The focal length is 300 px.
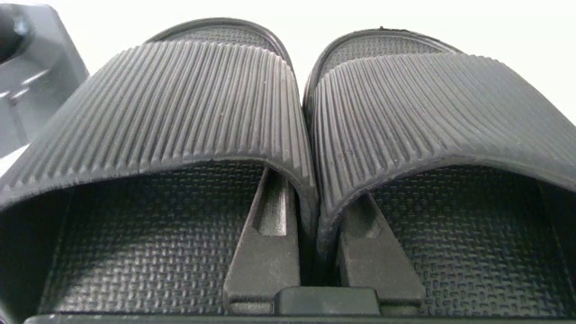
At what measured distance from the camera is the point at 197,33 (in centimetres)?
14.5

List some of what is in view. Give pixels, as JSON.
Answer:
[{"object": "black slippers", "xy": [298, 134]}]
